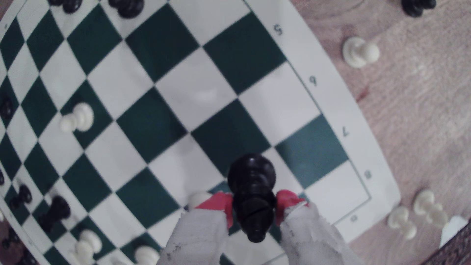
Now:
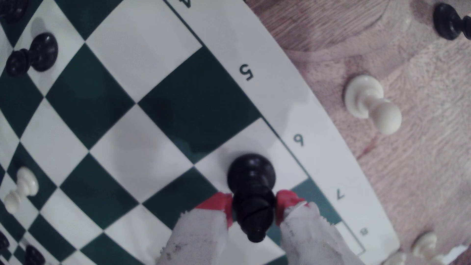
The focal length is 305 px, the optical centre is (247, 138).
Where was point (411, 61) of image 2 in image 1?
[387, 31]
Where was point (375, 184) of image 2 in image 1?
[373, 127]
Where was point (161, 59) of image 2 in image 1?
[220, 17]
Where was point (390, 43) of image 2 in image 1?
[371, 19]
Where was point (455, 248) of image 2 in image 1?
[455, 217]
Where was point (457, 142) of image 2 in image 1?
[435, 100]
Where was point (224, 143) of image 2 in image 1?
[259, 79]
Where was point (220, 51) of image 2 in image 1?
[261, 15]
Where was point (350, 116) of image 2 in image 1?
[348, 67]
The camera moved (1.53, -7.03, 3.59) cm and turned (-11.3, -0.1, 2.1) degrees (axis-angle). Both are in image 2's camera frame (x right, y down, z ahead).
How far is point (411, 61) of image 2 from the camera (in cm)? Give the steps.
Same point in image 1: (387, 31)
Lens distortion: too large to triangulate
Depth by eye: about 11.4 cm
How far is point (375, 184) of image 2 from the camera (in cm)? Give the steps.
Same point in image 1: (373, 127)
Lens distortion: too large to triangulate
Depth by eye: about 14.3 cm
